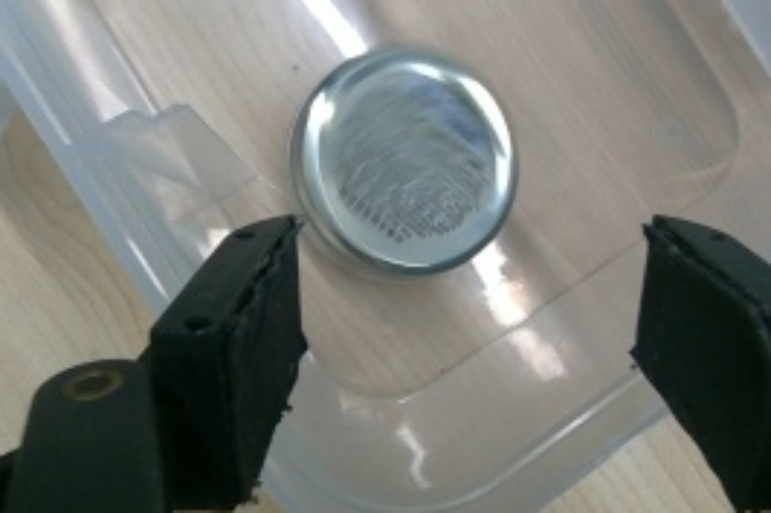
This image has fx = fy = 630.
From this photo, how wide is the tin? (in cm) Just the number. 7.2
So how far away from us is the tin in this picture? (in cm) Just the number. 20.1
